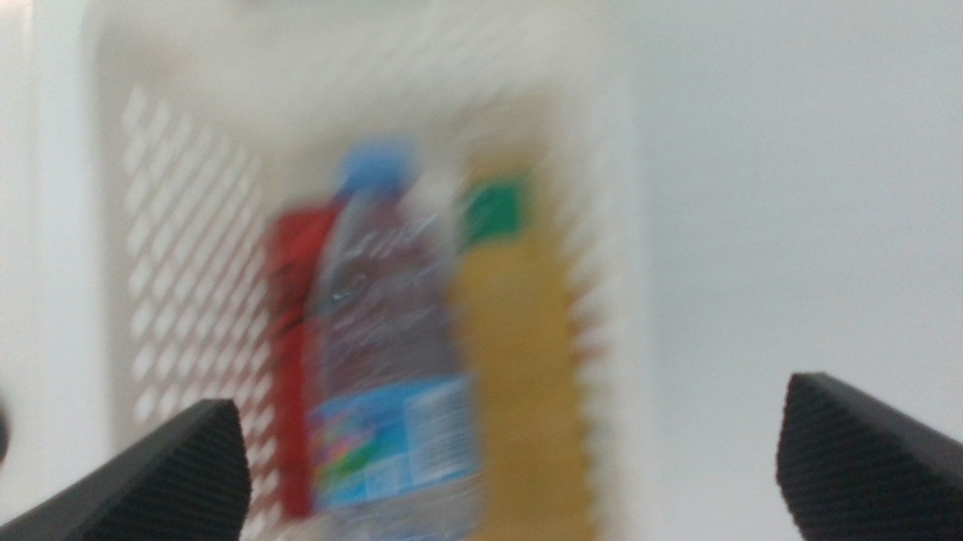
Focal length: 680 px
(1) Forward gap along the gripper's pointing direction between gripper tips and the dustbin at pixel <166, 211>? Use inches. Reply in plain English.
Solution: Along the gripper's pointing direction, the dustbin at pixel <166, 211> lies ahead of the fingertips by 6.3 inches.
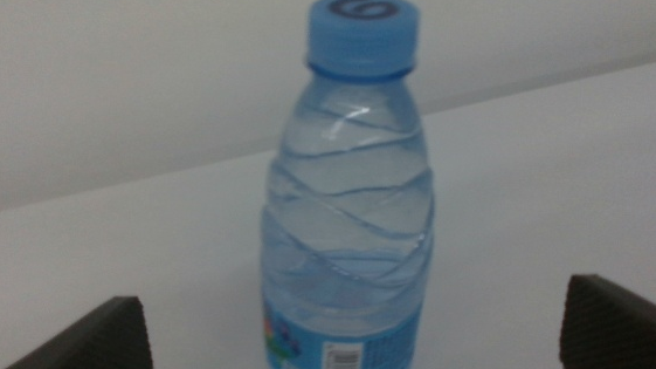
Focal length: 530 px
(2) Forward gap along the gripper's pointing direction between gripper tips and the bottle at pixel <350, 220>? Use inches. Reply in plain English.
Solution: Along the gripper's pointing direction, the bottle at pixel <350, 220> lies ahead of the fingertips by 2.3 inches.
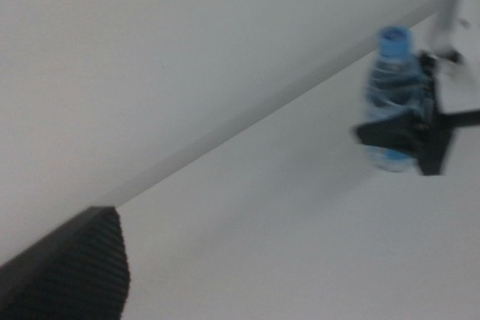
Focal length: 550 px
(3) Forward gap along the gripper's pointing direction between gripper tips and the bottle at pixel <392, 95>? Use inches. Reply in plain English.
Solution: Along the gripper's pointing direction, the bottle at pixel <392, 95> lies ahead of the fingertips by 14.3 inches.
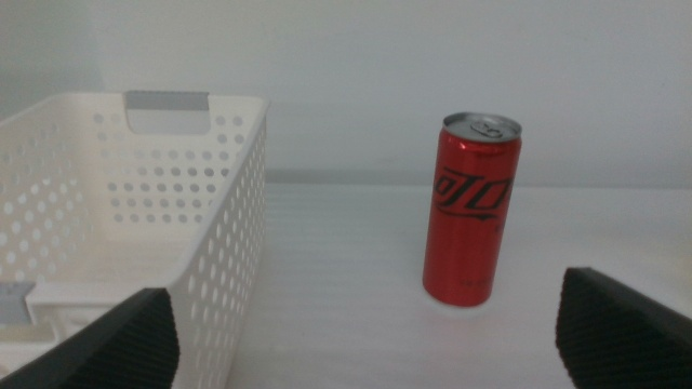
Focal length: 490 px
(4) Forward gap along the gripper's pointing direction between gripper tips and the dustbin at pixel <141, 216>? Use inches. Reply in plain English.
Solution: Along the gripper's pointing direction, the dustbin at pixel <141, 216> lies ahead of the fingertips by 12.6 inches.
